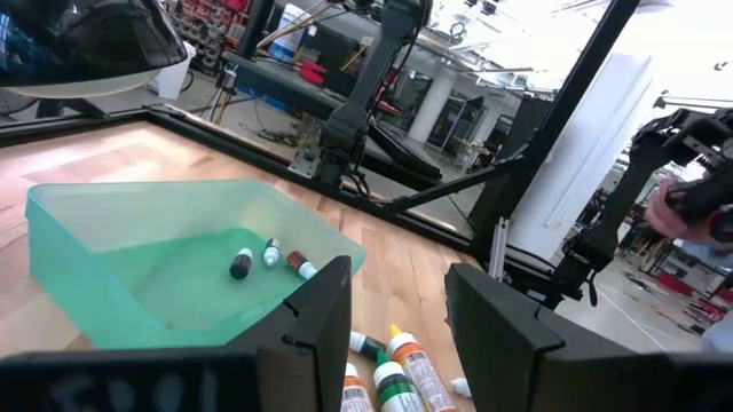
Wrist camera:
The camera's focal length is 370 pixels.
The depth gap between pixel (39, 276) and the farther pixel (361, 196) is 44 cm.
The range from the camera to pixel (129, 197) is 34 cm.
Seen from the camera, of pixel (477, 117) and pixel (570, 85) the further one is pixel (477, 117).
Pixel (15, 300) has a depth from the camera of 26 cm.
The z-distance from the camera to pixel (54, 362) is 3 cm.
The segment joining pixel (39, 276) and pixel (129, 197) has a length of 9 cm.
